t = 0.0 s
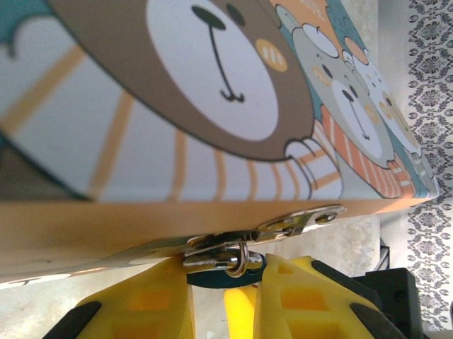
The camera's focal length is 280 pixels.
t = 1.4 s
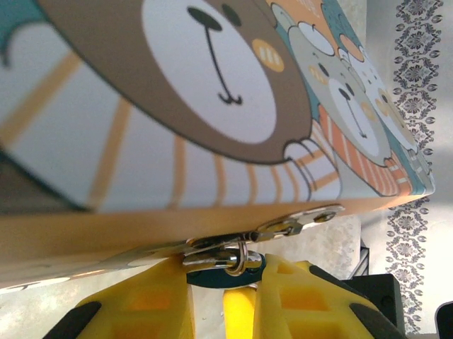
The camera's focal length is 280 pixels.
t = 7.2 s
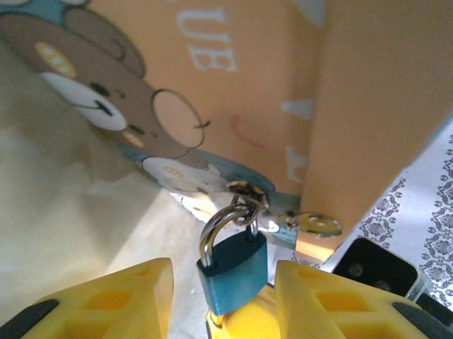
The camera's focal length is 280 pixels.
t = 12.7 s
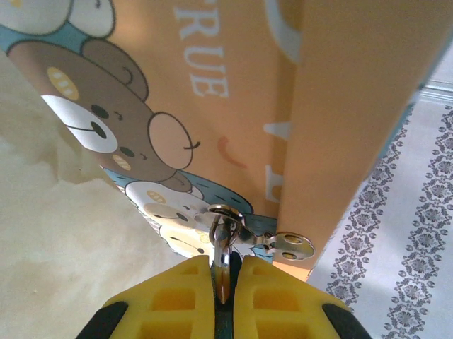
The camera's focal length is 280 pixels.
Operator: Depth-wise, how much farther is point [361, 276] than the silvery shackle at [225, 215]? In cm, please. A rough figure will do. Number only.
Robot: 56
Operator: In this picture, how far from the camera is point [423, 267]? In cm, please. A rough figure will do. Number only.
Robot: 62
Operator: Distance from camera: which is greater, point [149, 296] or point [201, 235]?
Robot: point [201, 235]
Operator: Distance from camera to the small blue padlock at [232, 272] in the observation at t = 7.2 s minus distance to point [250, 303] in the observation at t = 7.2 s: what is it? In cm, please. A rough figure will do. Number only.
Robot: -2
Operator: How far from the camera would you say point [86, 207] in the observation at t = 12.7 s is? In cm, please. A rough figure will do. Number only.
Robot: 11
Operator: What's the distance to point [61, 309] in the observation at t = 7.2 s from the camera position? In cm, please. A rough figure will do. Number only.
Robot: 6
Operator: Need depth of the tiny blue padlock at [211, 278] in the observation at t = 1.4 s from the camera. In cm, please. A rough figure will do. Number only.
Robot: 8
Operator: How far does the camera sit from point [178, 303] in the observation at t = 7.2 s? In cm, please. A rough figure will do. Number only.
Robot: 17
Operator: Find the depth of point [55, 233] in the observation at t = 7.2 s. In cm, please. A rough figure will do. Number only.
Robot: 7
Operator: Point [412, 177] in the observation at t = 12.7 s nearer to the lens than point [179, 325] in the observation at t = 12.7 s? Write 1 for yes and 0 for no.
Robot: 0
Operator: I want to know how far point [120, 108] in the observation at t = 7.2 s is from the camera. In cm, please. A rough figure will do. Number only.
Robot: 6
